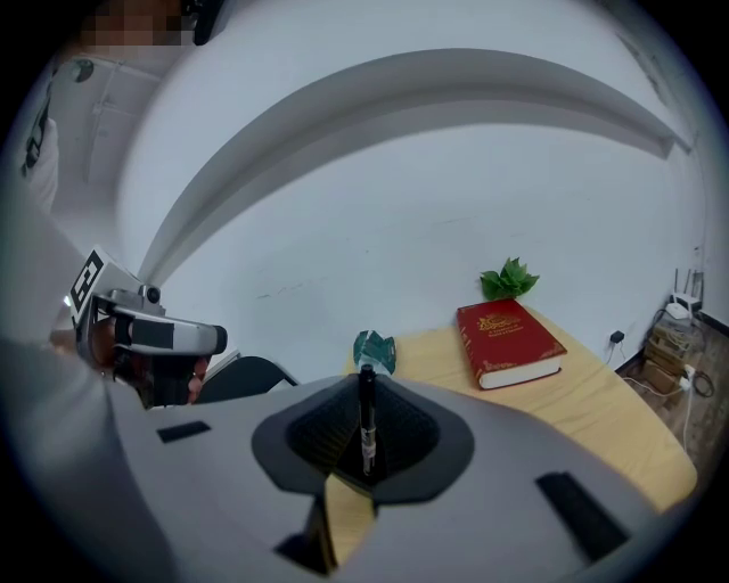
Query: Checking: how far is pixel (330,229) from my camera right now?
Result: It's 20.3 in away.
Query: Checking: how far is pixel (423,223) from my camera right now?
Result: It's 18.2 in away.
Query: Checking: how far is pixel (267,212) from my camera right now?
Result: It's 21.2 in away.
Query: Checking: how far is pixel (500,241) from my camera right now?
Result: It's 16.8 in away.
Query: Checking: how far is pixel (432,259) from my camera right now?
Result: It's 19.1 in away.
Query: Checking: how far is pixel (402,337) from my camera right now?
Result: It's 21.7 in away.
